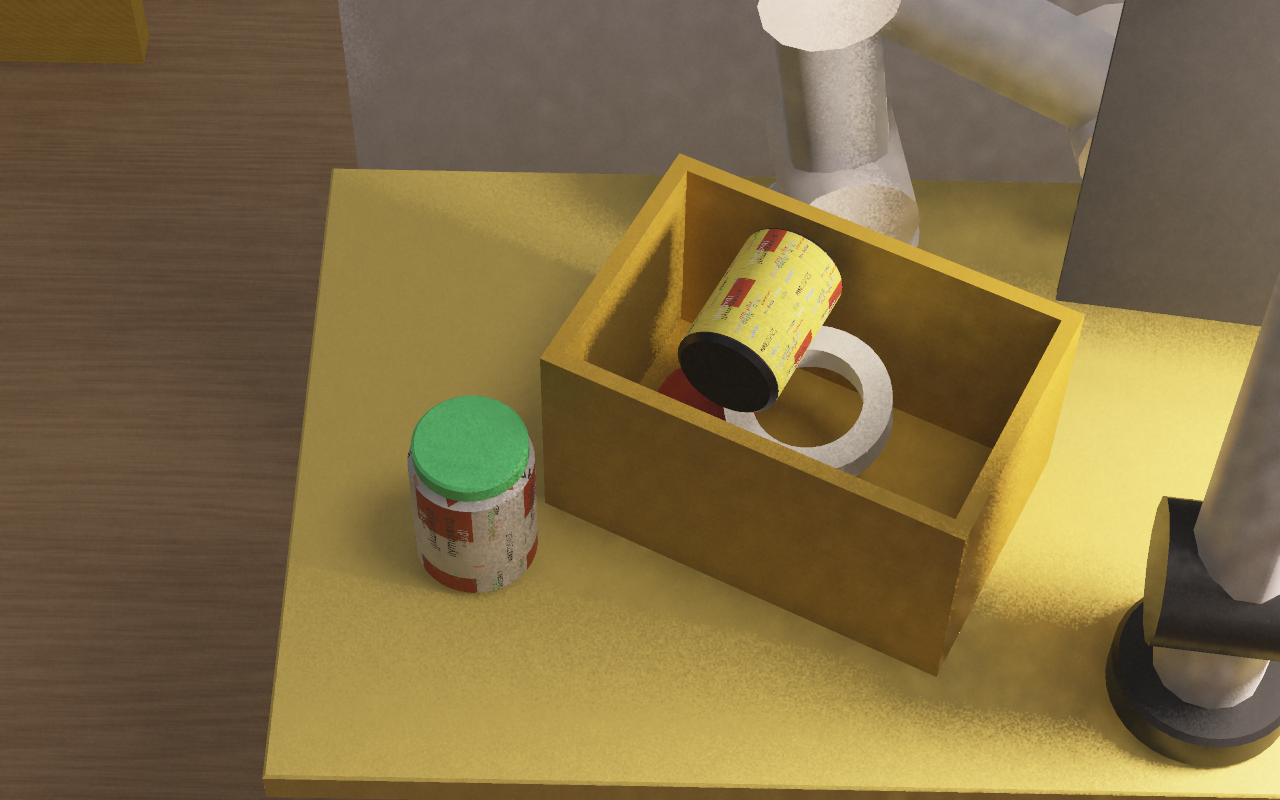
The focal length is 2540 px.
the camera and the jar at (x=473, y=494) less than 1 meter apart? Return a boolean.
false

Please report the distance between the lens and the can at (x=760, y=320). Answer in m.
1.66 meters

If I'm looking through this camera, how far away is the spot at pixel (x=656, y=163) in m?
2.23 meters

